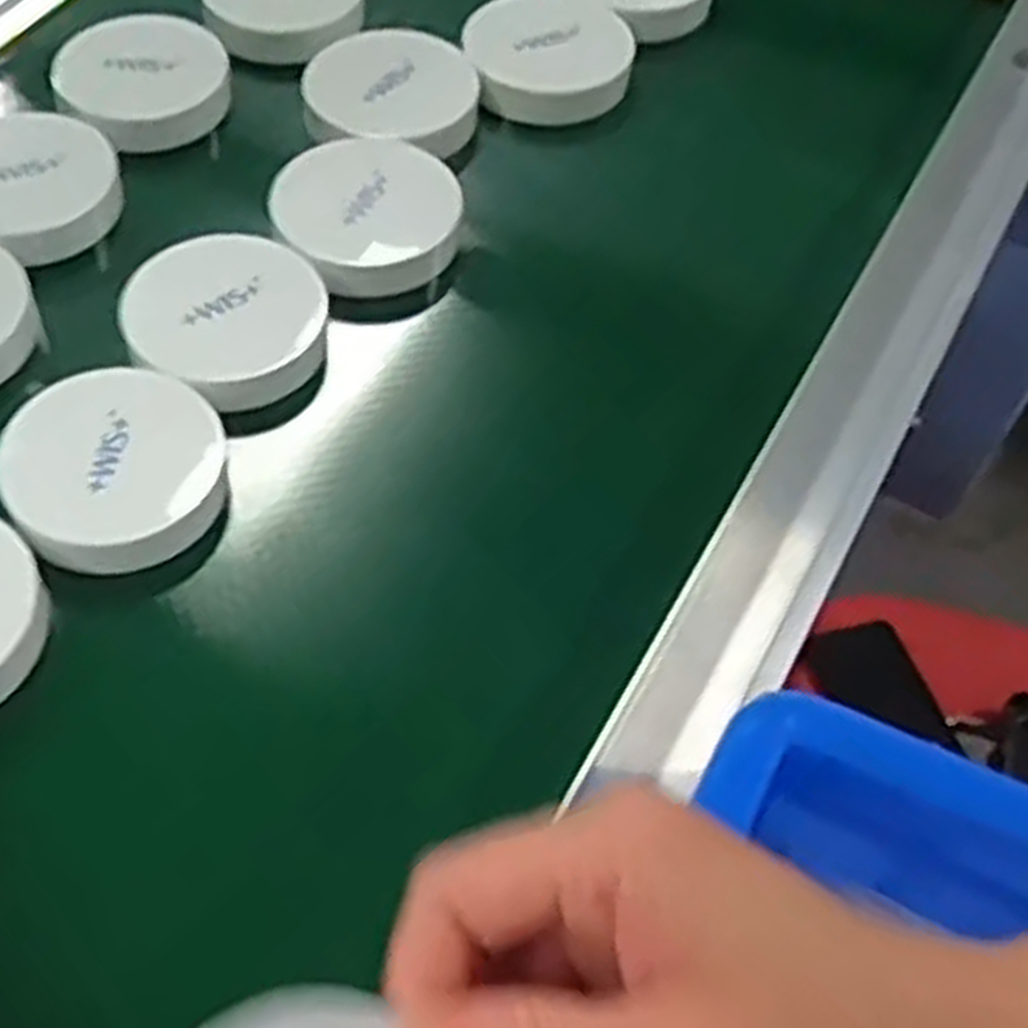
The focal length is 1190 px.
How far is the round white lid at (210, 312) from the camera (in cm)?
45.3
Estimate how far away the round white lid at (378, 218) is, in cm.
49.0
